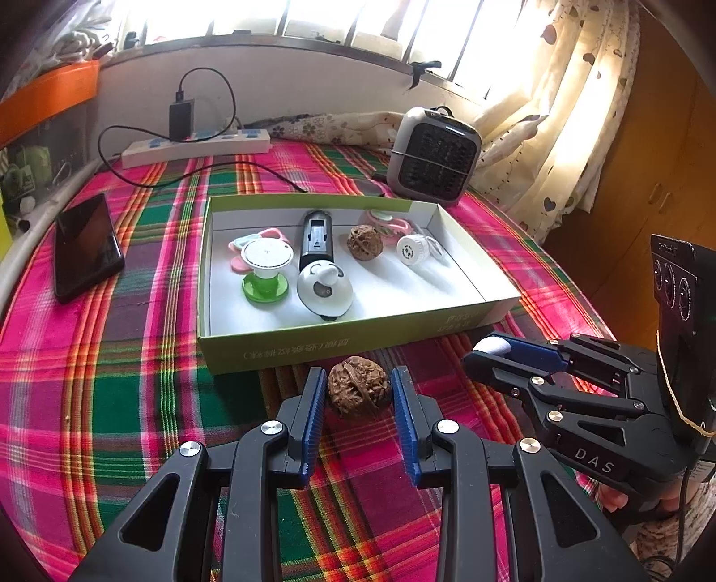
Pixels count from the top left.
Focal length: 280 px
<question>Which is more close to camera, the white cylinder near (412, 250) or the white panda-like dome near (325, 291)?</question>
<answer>white panda-like dome</answer>
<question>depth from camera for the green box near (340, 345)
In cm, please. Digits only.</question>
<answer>15.7</answer>
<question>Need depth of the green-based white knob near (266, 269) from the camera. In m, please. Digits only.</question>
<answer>0.157</answer>
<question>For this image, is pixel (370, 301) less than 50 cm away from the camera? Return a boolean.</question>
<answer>True</answer>
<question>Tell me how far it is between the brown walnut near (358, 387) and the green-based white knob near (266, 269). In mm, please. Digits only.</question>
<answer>92</answer>
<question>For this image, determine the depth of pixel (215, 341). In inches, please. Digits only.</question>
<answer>4.6</answer>
